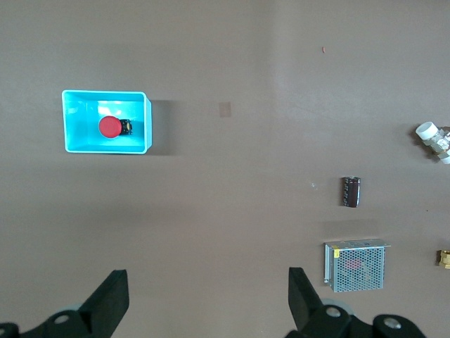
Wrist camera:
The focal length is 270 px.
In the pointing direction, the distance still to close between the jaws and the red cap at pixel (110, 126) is 12.7 in.
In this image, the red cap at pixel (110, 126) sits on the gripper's left.
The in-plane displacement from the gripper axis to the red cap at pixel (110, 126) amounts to 7.7 in left and 4.5 in up.
